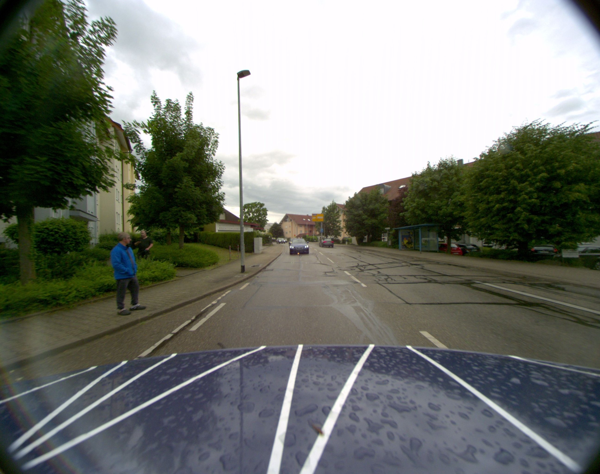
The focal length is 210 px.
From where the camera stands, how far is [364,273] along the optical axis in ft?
34.5

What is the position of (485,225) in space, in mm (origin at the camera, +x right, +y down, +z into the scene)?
(10248, -776, 11750)

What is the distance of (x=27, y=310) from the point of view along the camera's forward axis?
4.17m

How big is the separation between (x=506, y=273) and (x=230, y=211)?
63.8 metres

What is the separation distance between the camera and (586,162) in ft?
31.2

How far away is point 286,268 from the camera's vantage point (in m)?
11.6

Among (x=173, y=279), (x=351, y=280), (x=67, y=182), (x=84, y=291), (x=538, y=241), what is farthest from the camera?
(x=538, y=241)

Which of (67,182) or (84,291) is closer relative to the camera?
(67,182)

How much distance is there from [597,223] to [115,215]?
122 feet

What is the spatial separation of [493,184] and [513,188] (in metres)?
1.26

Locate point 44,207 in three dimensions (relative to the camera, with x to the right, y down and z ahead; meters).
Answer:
(-5.94, -0.74, 4.87)

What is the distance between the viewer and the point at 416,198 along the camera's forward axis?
18.6 meters

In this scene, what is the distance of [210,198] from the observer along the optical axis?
438 inches

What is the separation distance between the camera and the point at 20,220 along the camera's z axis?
509 centimetres

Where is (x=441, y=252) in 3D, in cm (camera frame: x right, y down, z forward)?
(1452, 139, 2178)

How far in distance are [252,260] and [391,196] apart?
30266mm

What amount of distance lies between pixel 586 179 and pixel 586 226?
2.09 m

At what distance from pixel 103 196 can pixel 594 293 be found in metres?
15.0

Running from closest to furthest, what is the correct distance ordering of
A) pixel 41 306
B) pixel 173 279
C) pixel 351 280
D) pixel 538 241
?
pixel 41 306, pixel 173 279, pixel 351 280, pixel 538 241

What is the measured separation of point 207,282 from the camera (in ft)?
26.2

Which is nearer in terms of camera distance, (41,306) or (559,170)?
(41,306)

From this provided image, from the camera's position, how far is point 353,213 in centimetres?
3162

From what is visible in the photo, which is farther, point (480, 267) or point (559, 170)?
point (480, 267)
